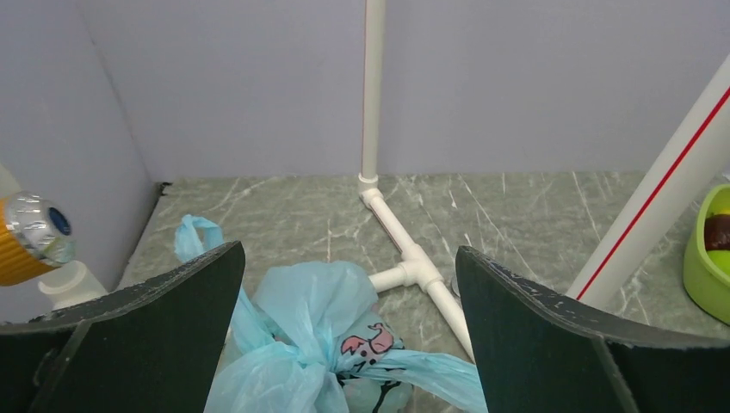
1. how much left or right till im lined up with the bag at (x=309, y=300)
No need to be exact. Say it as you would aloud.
Left four centimetres
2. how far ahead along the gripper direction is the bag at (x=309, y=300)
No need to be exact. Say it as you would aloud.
Six centimetres
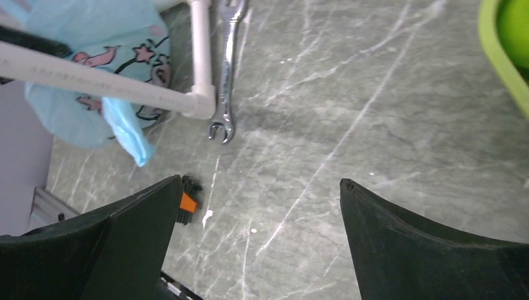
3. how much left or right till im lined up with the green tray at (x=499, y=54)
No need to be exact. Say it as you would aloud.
Right sixteen centimetres
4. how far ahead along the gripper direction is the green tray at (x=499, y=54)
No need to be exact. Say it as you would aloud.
Nine centimetres
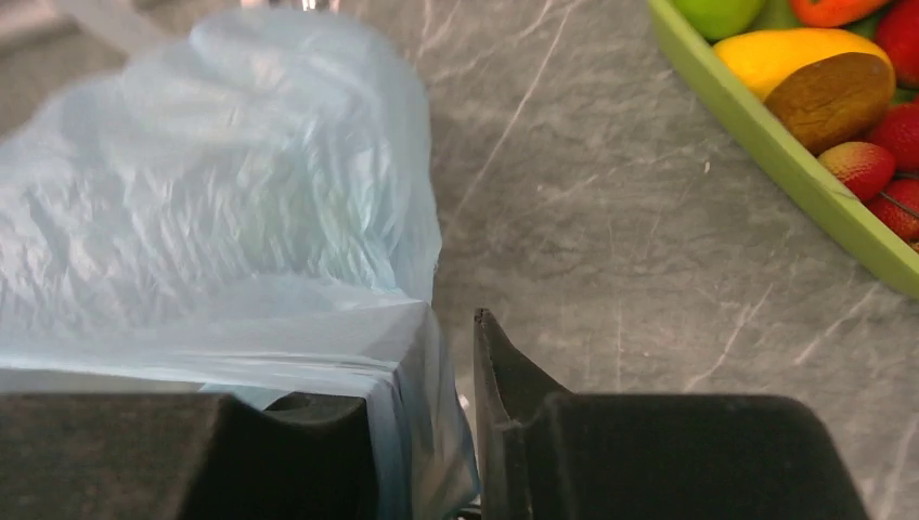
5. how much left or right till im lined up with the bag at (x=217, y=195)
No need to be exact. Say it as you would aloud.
Left ten centimetres
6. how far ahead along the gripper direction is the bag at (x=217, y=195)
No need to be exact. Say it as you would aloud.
Six centimetres
